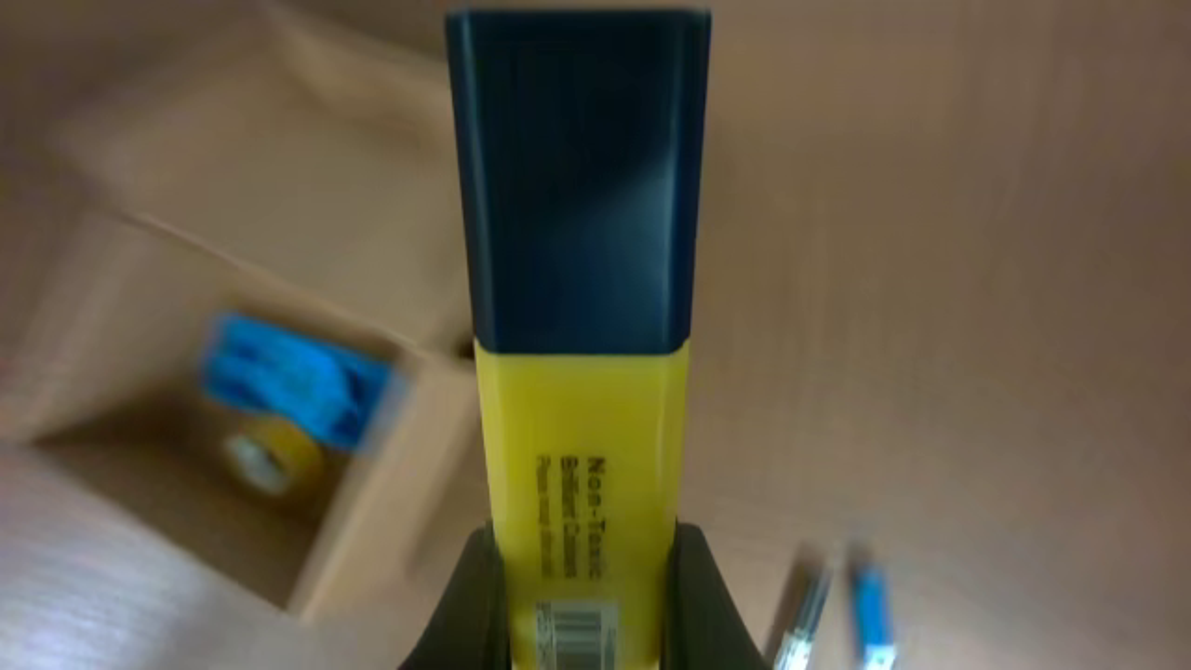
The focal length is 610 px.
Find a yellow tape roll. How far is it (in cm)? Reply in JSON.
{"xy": [270, 449], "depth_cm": 35.9}
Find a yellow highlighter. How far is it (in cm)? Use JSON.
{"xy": [577, 82], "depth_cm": 5.6}
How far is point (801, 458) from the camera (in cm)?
33.7
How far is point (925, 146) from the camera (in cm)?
34.7
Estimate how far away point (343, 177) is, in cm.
33.3
